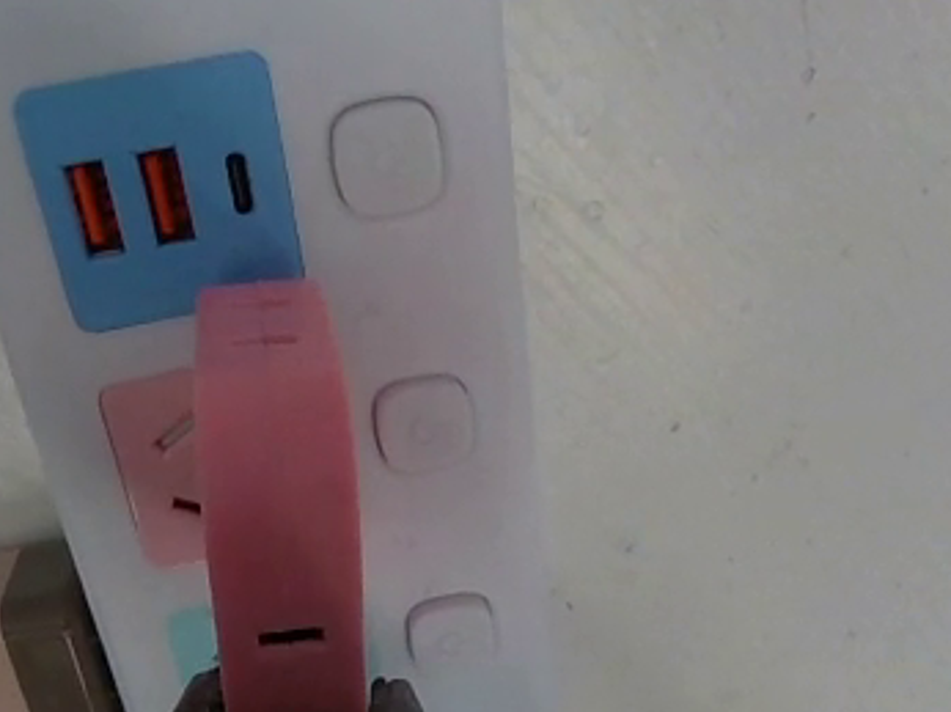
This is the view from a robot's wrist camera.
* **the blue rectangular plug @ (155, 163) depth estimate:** 13.5 centimeters.
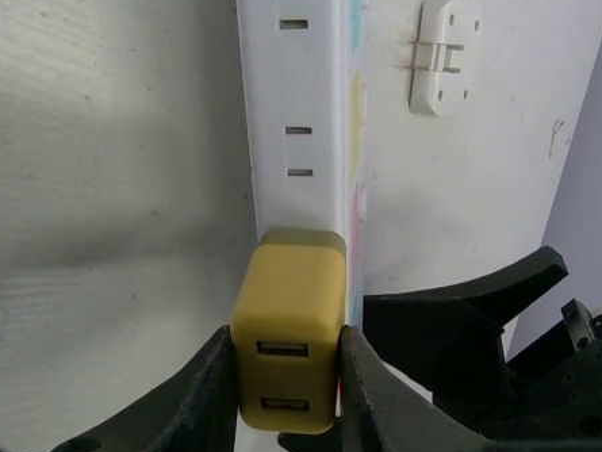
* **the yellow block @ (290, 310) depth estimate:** 12.7 centimeters.
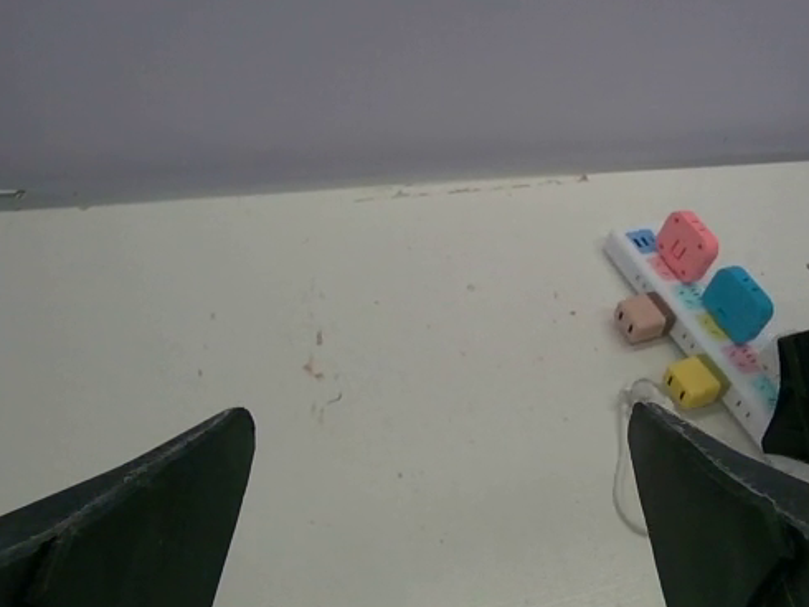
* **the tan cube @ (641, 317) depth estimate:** 63.8 centimeters.
